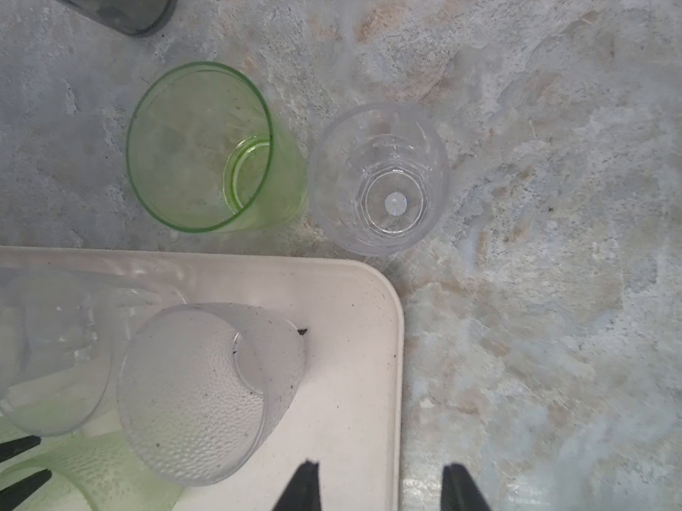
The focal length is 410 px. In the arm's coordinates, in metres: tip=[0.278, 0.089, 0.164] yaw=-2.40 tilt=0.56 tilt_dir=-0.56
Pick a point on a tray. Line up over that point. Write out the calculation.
Tray: pixel (336, 429)
Where the gripper would land: (418, 362)
Offset right in the picture ≈ -0.049 m
Offset up in the picture ≈ -0.039 m
Picture right, in the arm's axes = (cos(yaw), sin(yaw)) = (cos(-2.40), sin(-2.40)) = (-0.737, -0.675)
Picture up, in the arm's axes = (-sin(yaw), cos(yaw)) = (0.675, -0.737)
Move = offset right * picture right + offset up * picture up = -0.049 * (-0.737, -0.675) + (-0.039) * (0.675, -0.737) = (0.010, 0.062) m
New position = tip + move = (0.278, 0.089) + (0.010, 0.062) = (0.288, 0.151) m
Length of the move = sqrt(0.010^2 + 0.062^2) = 0.063 m
Lined up before the move (within 0.02 m)? 0.063 >= 0.02, so no
